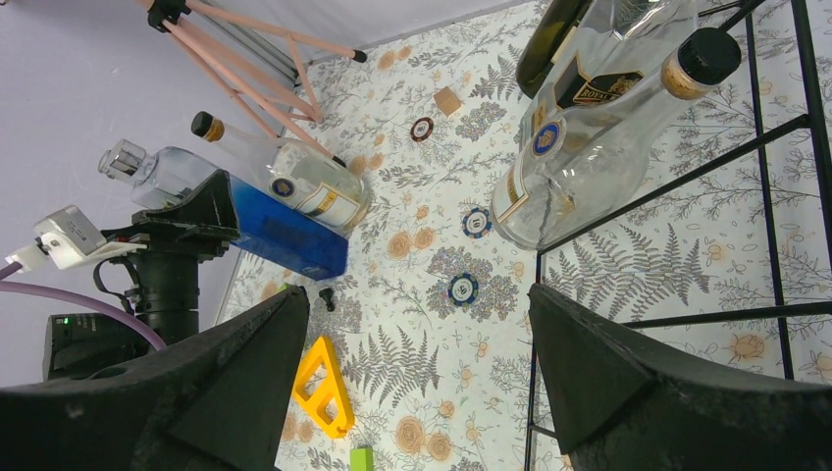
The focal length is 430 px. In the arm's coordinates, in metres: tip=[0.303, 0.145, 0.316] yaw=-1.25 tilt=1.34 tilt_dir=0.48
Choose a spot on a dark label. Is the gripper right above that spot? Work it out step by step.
Dark label: at (582, 88)
Going straight down, the gripper lands at: (619, 371)
Error right in the picture ≈ 0.039 m, ignoring height (the point only appears left of the landing spot because of the viewpoint)
Error up in the picture ≈ 0.203 m
Picture right, in the arm's axes = (cos(yaw), sin(yaw)) = (cos(-1.25), sin(-1.25)) = (0.315, -0.949)
Picture up, in the arm's axes = (-sin(yaw), cos(yaw)) = (0.949, 0.315)
Move = error right × picture right + error up × picture up = 0.039 × (0.315, -0.949) + 0.203 × (0.949, 0.315) = (0.205, 0.027) m
Target = tip + move = (0.303, 0.145) + (0.205, 0.027) = (0.508, 0.172) m
Distance to move = √(0.205² + 0.027²) = 0.207 m
Lined up (within 0.02 m)? 0.207 ≥ 0.02, so no
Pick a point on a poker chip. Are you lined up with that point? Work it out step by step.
Poker chip: at (463, 288)
Going straight down, the gripper lands at: (619, 371)
Error right in the picture ≈ -0.154 m
Error up in the picture ≈ 0.105 m
Picture right, in the arm's axes = (cos(yaw), sin(yaw)) = (cos(-1.25), sin(-1.25)) = (0.315, -0.949)
Picture up, in the arm's axes = (-sin(yaw), cos(yaw)) = (0.949, 0.315)
Move = error right × picture right + error up × picture up = -0.154 × (0.315, -0.949) + 0.105 × (0.949, 0.315) = (0.051, 0.179) m
Target = tip + move = (0.303, 0.145) + (0.051, 0.179) = (0.354, 0.324) m
Distance to move = √(0.051² + 0.179²) = 0.186 m
Lined up (within 0.02 m)? 0.186 ≥ 0.02, so no
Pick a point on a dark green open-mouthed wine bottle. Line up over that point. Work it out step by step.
Dark green open-mouthed wine bottle: at (536, 69)
Going straight down, the gripper lands at: (619, 371)
Error right in the picture ≈ -0.011 m
Error up in the picture ≈ 0.302 m
Picture right, in the arm's axes = (cos(yaw), sin(yaw)) = (cos(-1.25), sin(-1.25)) = (0.315, -0.949)
Picture up, in the arm's axes = (-sin(yaw), cos(yaw)) = (0.949, 0.315)
Move = error right × picture right + error up × picture up = -0.011 × (0.315, -0.949) + 0.302 × (0.949, 0.315) = (0.283, 0.106) m
Target = tip + move = (0.303, 0.145) + (0.283, 0.106) = (0.586, 0.251) m
Distance to move = √(0.283² + 0.106²) = 0.302 m
Lined up to begin with (within 0.02 m)? 0.302 ≥ 0.02, so no
